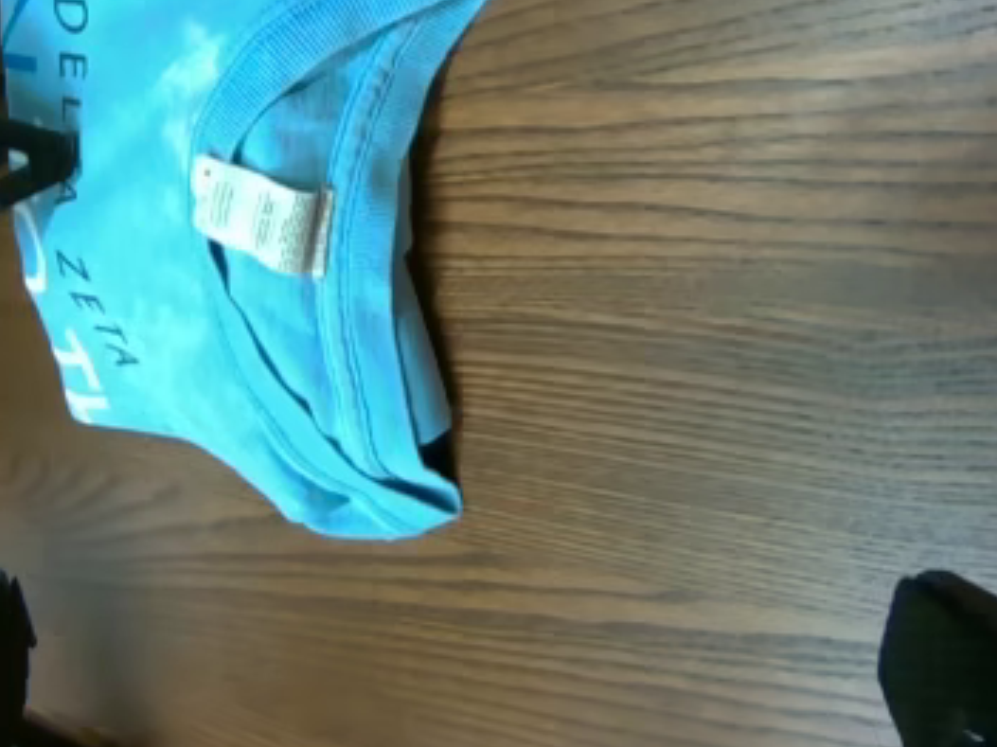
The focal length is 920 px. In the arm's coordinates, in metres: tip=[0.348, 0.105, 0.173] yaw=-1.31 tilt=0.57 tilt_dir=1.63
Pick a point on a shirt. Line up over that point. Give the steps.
Shirt: pixel (237, 197)
Going straight down, the gripper lands at: (830, 230)
Error right in the image ≈ -0.163 m
Error up in the image ≈ -0.001 m
Image right, in the arm's axes = (cos(yaw), sin(yaw)) = (cos(-1.31), sin(-1.31)) = (0.258, -0.966)
Image up, in the arm's axes = (-sin(yaw), cos(yaw)) = (0.966, 0.258)
Move = error right * image right + error up * image up = -0.163 * (0.258, -0.966) + (-0.001) * (0.966, 0.258) = (-0.043, 0.157) m
Goal = tip + move = (0.348, 0.105) + (-0.043, 0.157) = (0.305, 0.262) m
Distance to move = sqrt((-0.043)^2 + 0.157^2) = 0.163 m
Lined up already (within 0.02 m)? 0.163 >= 0.02, so no
